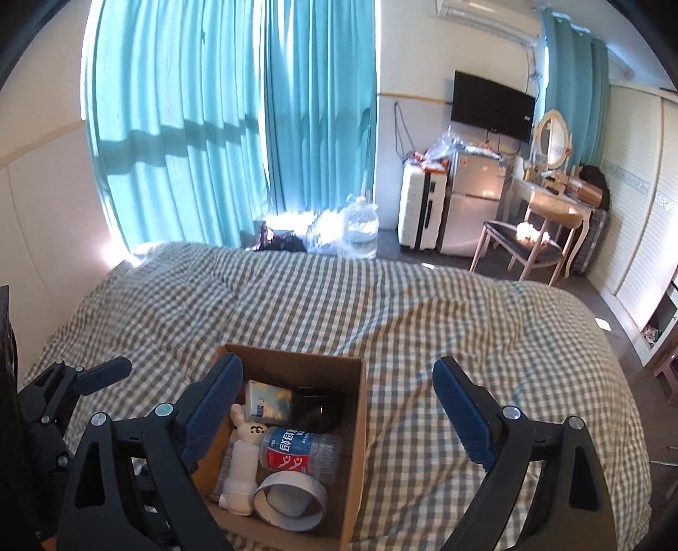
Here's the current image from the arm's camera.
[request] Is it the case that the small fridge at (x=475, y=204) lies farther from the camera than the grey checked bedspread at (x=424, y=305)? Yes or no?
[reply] Yes.
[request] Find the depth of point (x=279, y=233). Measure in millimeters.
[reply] 2066
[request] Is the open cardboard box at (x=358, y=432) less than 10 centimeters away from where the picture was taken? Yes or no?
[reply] No.
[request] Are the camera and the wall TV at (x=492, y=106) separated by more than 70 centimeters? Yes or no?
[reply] Yes.
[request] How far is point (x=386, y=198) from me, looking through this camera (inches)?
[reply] 83.4
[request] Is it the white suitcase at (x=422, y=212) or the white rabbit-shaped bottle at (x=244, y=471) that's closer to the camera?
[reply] white rabbit-shaped bottle
